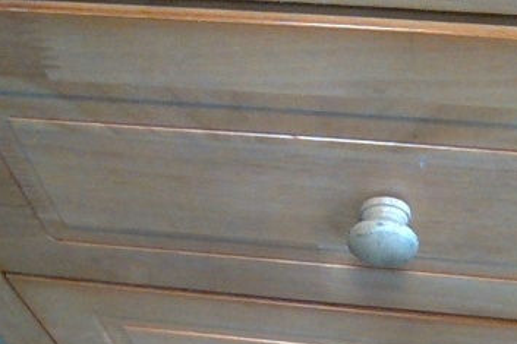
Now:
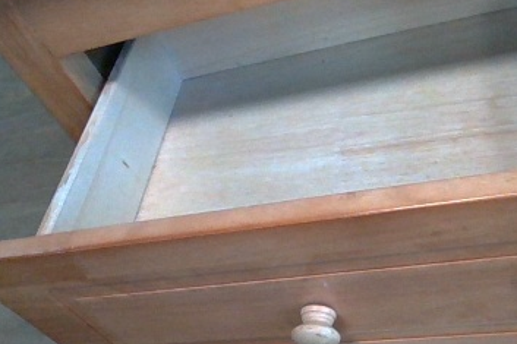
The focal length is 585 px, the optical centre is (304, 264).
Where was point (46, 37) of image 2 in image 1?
out of view
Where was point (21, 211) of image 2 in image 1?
out of view
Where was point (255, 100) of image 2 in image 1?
hidden
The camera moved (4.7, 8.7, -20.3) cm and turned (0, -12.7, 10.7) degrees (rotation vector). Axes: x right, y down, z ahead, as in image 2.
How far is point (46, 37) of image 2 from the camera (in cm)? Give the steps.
Same point in image 1: out of view, so can't triangulate
Estimated depth ≈ 39.2 cm
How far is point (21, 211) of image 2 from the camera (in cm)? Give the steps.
Same point in image 1: out of view, so can't triangulate
Estimated depth ≈ 106.4 cm
